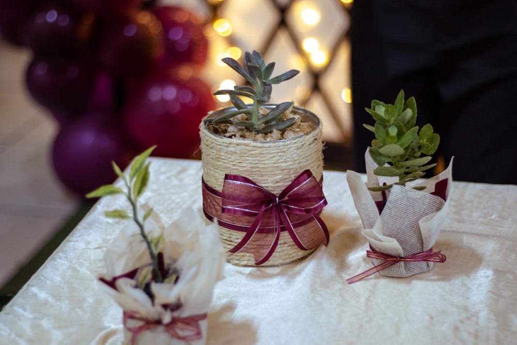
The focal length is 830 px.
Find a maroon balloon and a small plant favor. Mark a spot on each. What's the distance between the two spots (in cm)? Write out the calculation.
Maroon balloon: at (167, 115), depth ~ 120.4 cm
Small plant favor: at (263, 172), depth ~ 67.2 cm
Difference in the image plane ~ 16.0 cm
Depth difference = 120.4 - 67.2 = 53.2 cm
Total distance = sqrt(difference in the image plane**2 + depth difference**2) = sqrt(16.0**2 + 53.2**2) = 55.6 cm
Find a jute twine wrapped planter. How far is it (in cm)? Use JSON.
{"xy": [265, 174], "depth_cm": 67.3}
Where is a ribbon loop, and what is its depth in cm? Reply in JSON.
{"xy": [269, 213], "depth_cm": 68.0}
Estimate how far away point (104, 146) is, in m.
1.260
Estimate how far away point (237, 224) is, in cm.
68.9
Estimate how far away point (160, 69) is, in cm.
127.5
